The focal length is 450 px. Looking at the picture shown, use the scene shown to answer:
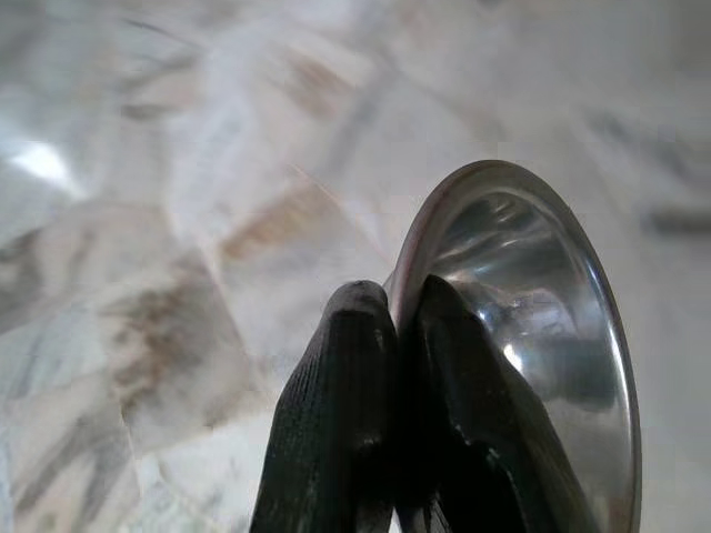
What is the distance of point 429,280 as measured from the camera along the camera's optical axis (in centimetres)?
8.8

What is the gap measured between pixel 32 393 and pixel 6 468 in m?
0.158

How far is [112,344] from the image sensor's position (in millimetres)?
1026

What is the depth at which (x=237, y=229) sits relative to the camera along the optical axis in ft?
3.386

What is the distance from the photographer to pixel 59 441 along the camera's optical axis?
969 mm

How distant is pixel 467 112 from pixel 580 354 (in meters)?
0.854

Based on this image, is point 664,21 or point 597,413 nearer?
point 597,413

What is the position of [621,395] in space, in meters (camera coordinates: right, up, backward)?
(0.097, -0.048, -0.166)

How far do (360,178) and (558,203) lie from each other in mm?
835

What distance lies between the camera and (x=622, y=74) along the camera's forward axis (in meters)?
0.852

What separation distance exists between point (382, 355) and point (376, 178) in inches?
35.79

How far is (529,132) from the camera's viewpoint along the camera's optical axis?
872 mm

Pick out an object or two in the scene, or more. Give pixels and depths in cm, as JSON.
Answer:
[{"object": "steel plate", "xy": [534, 278], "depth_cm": 16.1}]

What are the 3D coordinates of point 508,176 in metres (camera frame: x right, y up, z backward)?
(0.042, 0.025, -0.127)

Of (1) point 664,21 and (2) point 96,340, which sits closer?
(1) point 664,21

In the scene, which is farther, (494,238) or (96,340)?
(96,340)

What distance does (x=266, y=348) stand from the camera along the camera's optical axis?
88.1cm

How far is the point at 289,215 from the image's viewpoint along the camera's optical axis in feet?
3.262
